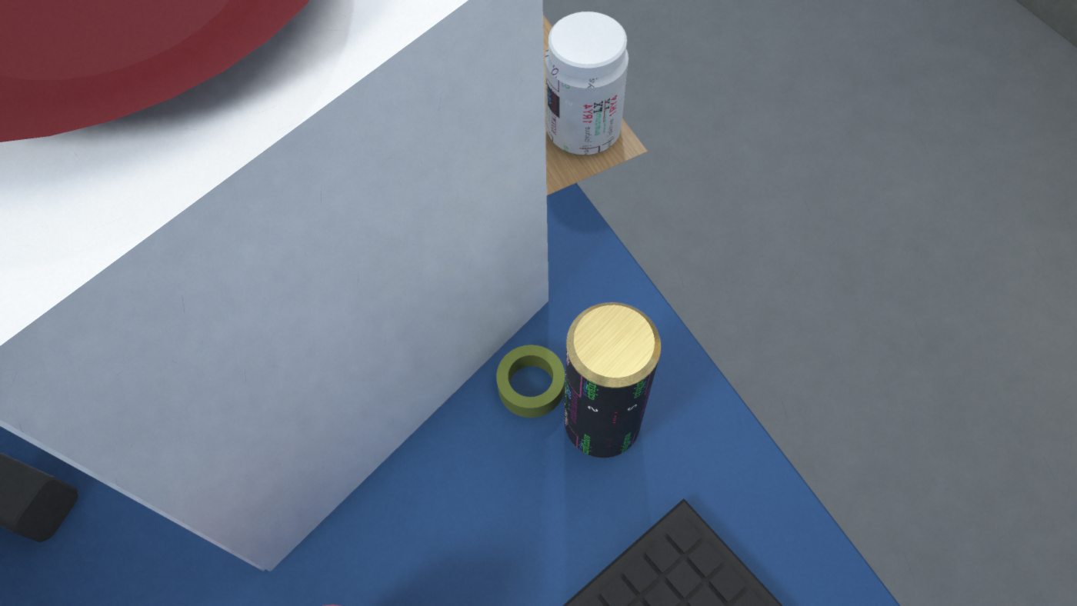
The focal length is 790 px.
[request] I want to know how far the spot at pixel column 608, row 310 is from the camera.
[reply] 44.7 centimetres
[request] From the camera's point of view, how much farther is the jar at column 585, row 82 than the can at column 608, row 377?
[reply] 16.7 centimetres
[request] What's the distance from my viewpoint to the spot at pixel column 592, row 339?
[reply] 43.8 centimetres
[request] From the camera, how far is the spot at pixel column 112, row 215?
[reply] 26.9 centimetres
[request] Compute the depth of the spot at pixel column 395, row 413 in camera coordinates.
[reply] 51.1 centimetres
